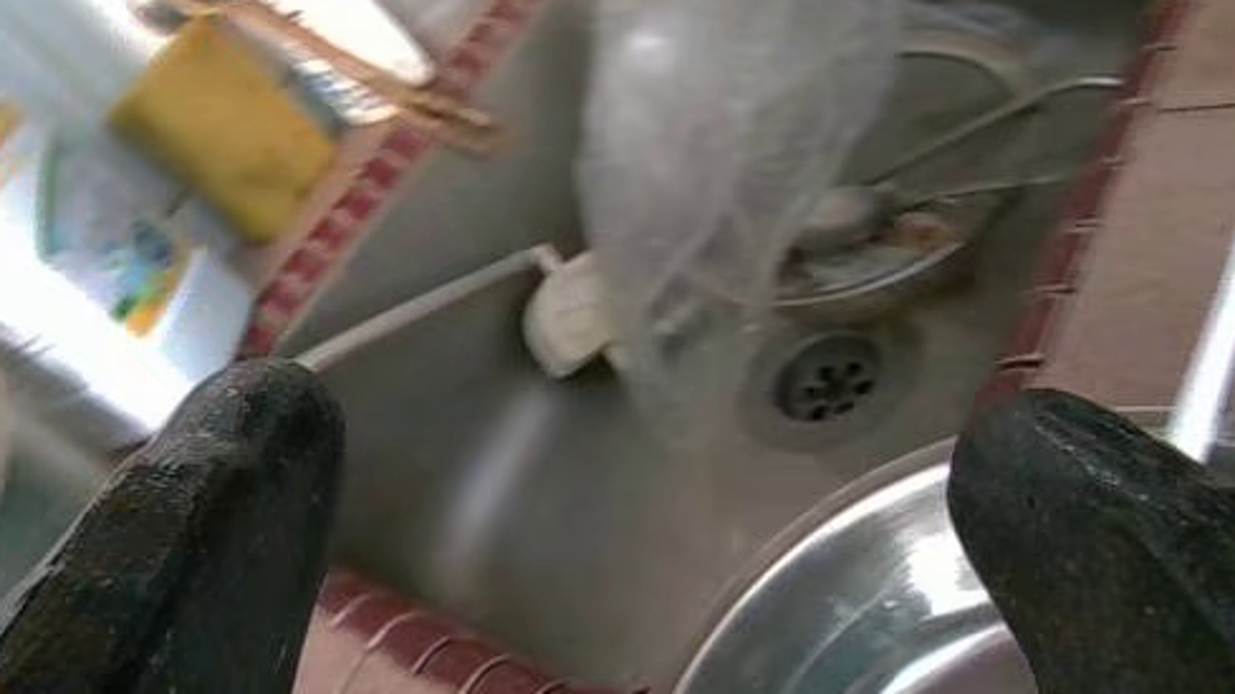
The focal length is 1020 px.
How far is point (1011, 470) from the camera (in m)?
0.090
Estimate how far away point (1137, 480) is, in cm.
7.6
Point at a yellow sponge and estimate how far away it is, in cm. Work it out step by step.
Position in the image: (208, 112)
Opposite edges: (188, 181), (274, 76)
Apparent size = sqrt((274 - 188)^2 + (181 - 76)^2) = 136 px
True size: about 6.8 cm
Distance = focal length * true size / apparent size = 1020 * 6.8 / 136 = 51.0 cm
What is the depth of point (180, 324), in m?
0.415
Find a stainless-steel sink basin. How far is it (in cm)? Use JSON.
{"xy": [511, 495], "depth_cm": 51.8}
